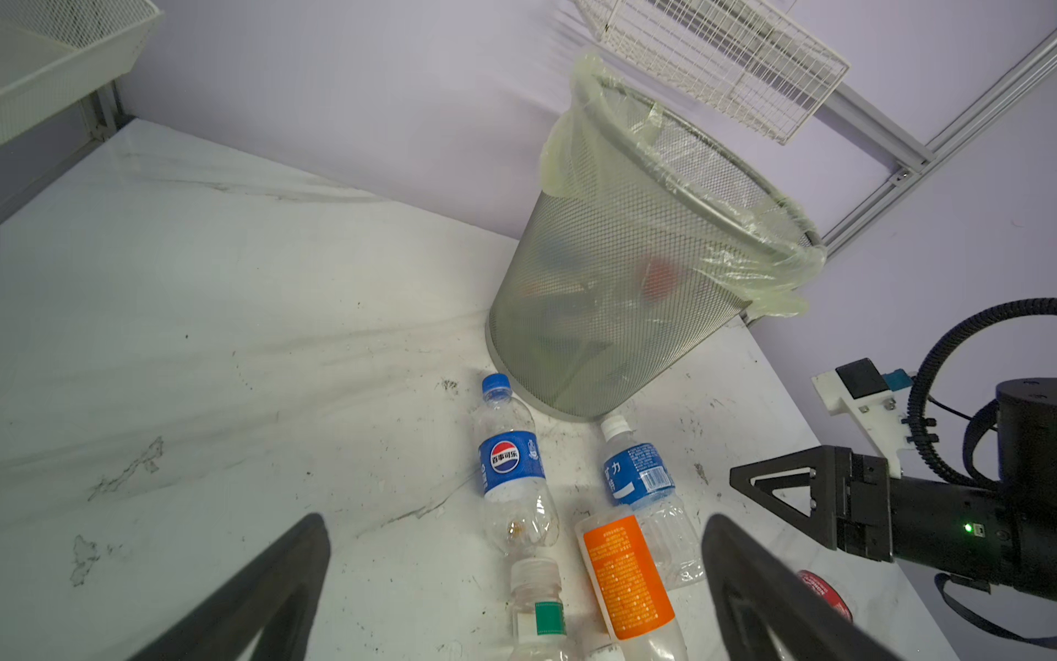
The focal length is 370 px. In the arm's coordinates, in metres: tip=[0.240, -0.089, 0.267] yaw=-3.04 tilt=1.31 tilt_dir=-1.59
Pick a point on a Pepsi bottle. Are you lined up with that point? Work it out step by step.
Pepsi bottle: at (519, 515)
Spot straight below the gripper: below the image
Gap right in the image ≈ 0.090 m
Gap up in the image ≈ 0.090 m
Image right, in the arm's axes = (cos(yaw), sin(yaw)) = (cos(-3.04), sin(-3.04)) = (-0.995, -0.101)
Image up, in the arm's axes = (-sin(yaw), cos(yaw)) = (0.101, -0.995)
Move = gap right × image right + gap up × image up = 0.090 × (-0.995, -0.101) + 0.090 × (0.101, -0.995) = (-0.080, -0.099) m
New position = tip + move = (0.240, -0.089) + (-0.080, -0.099) = (0.160, -0.188) m
Distance to move = √((-0.080)² + (-0.099)²) = 0.127 m
Lined up (within 0.02 m)? 0.127 ≥ 0.02, so no
